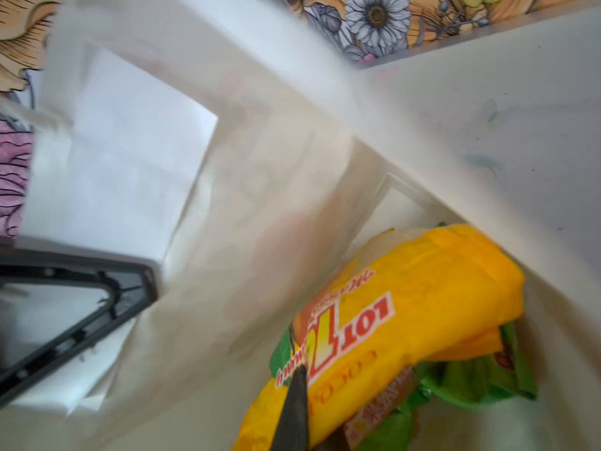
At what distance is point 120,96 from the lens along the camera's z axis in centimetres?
8.8

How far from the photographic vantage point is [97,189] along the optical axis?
0.10 meters

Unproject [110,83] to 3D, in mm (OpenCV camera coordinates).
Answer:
(-62, -43, 87)

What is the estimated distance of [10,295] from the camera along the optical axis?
95 millimetres

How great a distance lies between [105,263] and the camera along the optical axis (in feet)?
0.33

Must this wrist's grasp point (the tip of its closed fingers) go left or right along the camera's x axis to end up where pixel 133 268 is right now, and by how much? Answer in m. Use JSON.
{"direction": "left", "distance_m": 0.068}

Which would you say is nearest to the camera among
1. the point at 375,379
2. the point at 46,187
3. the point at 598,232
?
the point at 375,379

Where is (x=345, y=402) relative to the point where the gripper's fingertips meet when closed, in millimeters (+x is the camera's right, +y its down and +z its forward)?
(11, -8, -22)

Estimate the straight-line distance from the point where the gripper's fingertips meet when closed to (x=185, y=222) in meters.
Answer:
0.08

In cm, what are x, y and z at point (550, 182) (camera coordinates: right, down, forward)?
(25.1, -4.0, 24.7)

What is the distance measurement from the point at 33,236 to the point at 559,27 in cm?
51.0

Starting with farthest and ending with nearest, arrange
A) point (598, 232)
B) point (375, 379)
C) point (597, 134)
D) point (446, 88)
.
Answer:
point (446, 88) → point (597, 134) → point (598, 232) → point (375, 379)

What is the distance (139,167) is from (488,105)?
39.5 cm

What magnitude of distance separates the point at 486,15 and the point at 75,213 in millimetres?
549

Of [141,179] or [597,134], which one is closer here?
[141,179]

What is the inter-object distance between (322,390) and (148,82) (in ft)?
0.35

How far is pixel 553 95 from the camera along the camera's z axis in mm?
278

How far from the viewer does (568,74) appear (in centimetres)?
27.7

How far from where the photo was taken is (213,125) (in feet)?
0.32

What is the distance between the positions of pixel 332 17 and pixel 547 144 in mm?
448

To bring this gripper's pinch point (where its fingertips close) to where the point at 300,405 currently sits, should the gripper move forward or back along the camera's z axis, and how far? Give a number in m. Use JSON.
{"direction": "back", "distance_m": 0.022}

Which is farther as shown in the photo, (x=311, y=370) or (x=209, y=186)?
(x=209, y=186)

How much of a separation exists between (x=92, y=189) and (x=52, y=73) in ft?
0.11

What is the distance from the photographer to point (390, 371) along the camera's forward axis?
0.07 metres

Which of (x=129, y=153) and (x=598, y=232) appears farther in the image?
(x=598, y=232)

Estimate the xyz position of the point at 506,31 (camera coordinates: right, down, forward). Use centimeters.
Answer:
(28.2, -24.7, 34.9)

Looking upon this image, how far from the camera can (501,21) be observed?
14.91 inches
